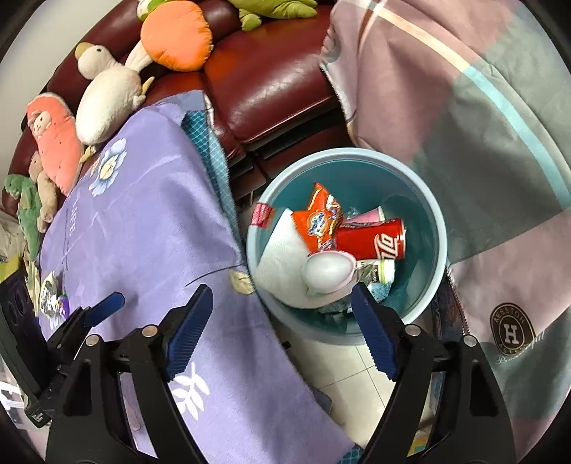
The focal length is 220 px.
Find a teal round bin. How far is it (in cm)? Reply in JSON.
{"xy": [433, 228], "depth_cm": 21.0}
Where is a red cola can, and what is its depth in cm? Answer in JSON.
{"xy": [375, 239], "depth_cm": 25.2}
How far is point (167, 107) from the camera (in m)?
0.33
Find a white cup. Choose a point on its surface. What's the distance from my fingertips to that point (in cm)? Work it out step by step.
Where the fingertips would meet: pixel (284, 290), depth ≈ 12.9 cm
White cup: pixel (327, 273), depth ≈ 25.9 cm
Ahead = object depth - fingertip depth = 25.9 - 12.9 = 13.0 cm
Right of the fingertips ≈ 5.3 cm
Down from the fingertips ≈ 1.5 cm
Total distance = √(ahead² + right² + down²) = √(13.0² + 5.3² + 1.5²) = 14.1 cm
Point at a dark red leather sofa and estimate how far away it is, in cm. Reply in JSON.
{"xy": [271, 89], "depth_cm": 39.0}
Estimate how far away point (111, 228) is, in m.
0.27
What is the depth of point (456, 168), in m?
0.18
